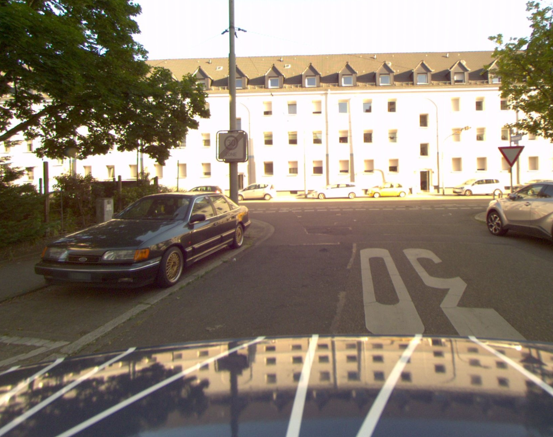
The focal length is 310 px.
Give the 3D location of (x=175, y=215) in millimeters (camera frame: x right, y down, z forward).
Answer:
(-1779, -88, 5866)

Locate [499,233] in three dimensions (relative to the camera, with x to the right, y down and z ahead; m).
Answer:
(6.12, 0.44, 7.72)

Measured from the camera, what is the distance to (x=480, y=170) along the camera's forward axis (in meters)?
28.5

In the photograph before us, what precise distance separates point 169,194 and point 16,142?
5555 mm

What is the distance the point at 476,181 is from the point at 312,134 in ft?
52.7

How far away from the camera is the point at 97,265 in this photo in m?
4.50

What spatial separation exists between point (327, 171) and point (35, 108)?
923 inches

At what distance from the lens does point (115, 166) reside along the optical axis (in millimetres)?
34153

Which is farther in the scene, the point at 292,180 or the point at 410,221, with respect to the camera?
the point at 292,180

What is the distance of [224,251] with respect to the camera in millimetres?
6980

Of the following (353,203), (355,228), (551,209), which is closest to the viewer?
(551,209)

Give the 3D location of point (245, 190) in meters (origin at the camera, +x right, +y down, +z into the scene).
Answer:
(-2.60, -2.62, 28.37)

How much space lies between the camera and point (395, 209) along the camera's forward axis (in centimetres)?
1640

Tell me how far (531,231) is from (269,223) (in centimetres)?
890

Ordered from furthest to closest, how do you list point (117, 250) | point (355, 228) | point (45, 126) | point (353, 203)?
point (353, 203) > point (45, 126) > point (355, 228) > point (117, 250)

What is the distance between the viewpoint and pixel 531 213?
6320 millimetres

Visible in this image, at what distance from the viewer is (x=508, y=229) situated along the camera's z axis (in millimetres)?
7138

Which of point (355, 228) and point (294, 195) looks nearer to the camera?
point (355, 228)

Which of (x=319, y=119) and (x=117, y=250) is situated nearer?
(x=117, y=250)

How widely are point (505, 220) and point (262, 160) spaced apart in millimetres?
25795

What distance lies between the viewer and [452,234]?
8785 millimetres

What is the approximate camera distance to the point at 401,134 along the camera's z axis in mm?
28863

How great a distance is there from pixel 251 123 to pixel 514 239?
2689 centimetres
